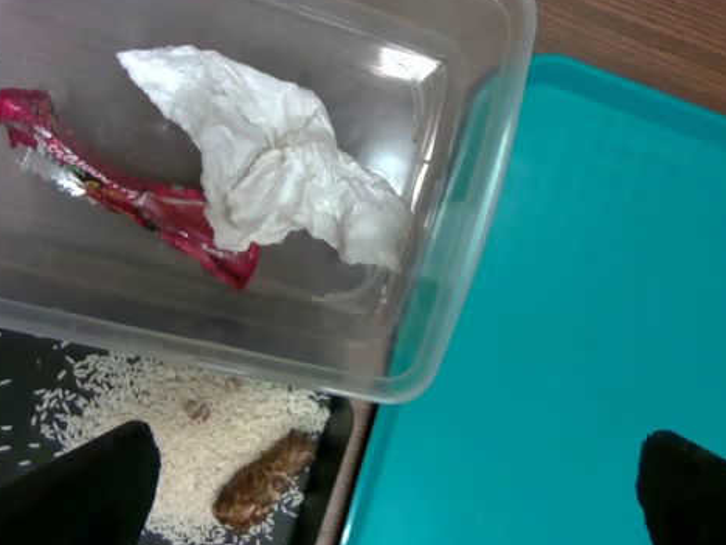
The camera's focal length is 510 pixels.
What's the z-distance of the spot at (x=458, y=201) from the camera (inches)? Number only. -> 9.5
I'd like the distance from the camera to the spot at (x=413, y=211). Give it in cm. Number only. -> 30.5
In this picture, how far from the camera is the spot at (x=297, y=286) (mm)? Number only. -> 309
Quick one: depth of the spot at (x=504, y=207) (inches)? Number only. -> 12.3
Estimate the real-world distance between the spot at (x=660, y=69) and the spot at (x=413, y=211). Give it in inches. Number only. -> 7.4
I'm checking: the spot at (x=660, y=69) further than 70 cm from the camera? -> No
